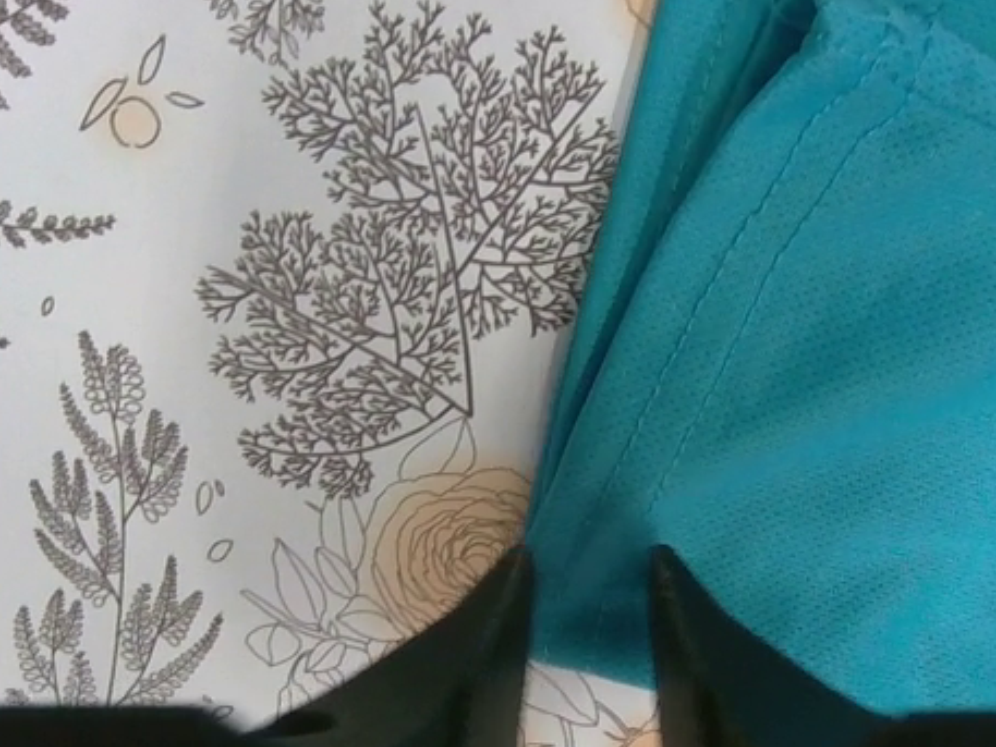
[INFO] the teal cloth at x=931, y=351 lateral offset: 6 cm to the right
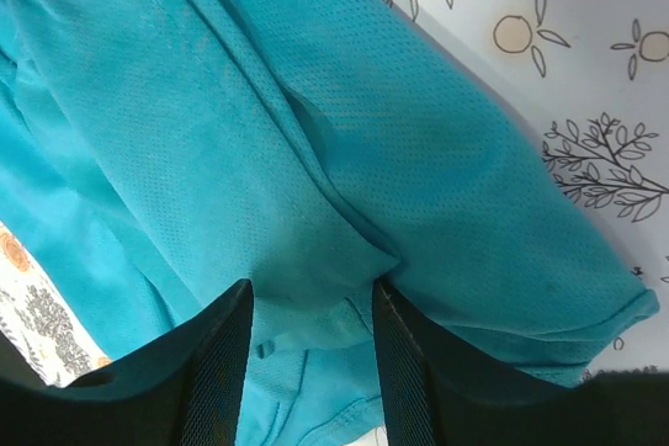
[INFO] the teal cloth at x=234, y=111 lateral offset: 2 cm to the left
